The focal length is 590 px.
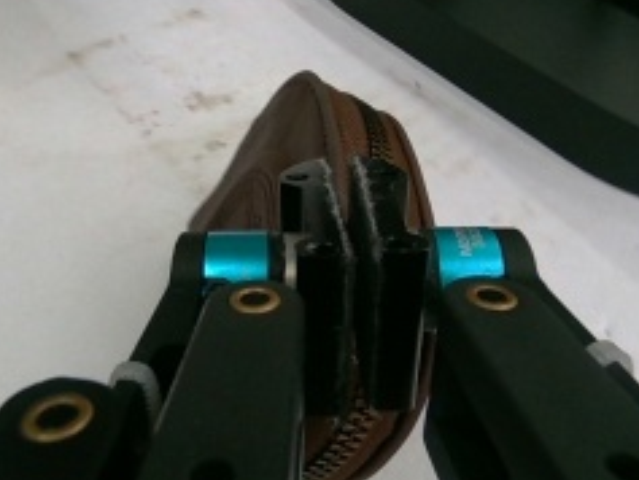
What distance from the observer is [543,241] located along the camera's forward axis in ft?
0.74

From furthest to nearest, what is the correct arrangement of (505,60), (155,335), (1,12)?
(1,12)
(505,60)
(155,335)

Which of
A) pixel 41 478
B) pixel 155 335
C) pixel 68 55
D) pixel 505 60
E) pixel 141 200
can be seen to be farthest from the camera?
pixel 68 55

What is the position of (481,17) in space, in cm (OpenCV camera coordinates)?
(8.9, -12.3, 32.7)

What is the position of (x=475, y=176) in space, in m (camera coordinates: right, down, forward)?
(0.064, -0.026, 0.247)

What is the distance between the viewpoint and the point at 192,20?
1.008ft

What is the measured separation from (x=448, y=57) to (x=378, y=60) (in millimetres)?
36

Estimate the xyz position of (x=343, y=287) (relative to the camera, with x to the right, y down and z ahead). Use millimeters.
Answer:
(3, 7, 89)

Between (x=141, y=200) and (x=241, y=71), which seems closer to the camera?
(x=141, y=200)

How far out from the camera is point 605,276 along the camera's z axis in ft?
0.72

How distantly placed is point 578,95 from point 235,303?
209 millimetres

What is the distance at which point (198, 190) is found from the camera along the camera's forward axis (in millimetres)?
231

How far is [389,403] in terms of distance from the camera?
96 millimetres

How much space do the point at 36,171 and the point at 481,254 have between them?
0.658 ft

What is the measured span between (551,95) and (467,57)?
0.144 ft

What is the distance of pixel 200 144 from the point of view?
0.814ft

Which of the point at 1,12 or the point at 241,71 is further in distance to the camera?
the point at 1,12

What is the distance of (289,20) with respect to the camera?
31.3 centimetres

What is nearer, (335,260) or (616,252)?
(335,260)

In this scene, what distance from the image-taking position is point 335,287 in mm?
88

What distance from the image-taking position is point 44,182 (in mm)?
228

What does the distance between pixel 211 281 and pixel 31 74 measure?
235mm

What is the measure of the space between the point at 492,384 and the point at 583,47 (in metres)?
0.30
